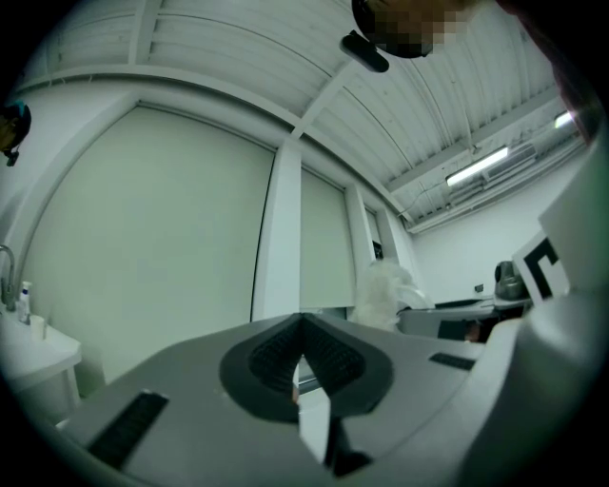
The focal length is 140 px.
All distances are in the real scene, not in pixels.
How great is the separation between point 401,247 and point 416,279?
2.677ft

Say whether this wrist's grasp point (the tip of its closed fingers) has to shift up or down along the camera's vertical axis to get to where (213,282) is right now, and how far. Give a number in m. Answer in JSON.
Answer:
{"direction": "down", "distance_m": 0.164}

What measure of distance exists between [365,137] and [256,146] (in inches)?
50.95

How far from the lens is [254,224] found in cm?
100.2

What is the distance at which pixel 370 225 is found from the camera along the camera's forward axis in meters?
2.14

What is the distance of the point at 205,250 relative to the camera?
0.74 meters

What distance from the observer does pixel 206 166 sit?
871 millimetres

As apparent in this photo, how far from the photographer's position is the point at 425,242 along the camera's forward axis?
8.768ft

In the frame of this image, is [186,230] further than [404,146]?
No

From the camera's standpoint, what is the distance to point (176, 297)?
57.3cm

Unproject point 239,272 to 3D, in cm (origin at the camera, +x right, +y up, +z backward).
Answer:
(-41.0, -17.8, -84.0)

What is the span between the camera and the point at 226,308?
0.72 meters

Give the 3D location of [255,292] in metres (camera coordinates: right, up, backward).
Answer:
(-0.305, -0.300, -0.834)

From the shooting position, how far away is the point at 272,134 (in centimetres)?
119.2

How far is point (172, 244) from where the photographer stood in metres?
0.63

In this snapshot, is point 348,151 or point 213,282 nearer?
point 213,282

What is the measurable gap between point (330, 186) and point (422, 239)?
2652 mm

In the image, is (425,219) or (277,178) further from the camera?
(425,219)

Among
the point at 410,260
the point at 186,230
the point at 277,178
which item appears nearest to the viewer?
the point at 186,230

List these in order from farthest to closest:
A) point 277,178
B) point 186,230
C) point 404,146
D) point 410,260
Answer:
point 410,260
point 404,146
point 277,178
point 186,230

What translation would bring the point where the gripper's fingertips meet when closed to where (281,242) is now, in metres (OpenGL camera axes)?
(-0.158, 0.067, -0.791)

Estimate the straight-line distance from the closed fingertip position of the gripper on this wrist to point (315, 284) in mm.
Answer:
1045

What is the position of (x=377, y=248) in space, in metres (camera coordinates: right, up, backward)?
(1.150, -0.072, -2.121)

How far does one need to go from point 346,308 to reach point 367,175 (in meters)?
1.78

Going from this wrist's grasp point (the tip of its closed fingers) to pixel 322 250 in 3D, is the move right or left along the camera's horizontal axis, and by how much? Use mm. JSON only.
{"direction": "right", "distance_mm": 149}

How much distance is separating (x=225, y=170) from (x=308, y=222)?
0.82 metres

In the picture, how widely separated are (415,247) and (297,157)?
321.1 centimetres
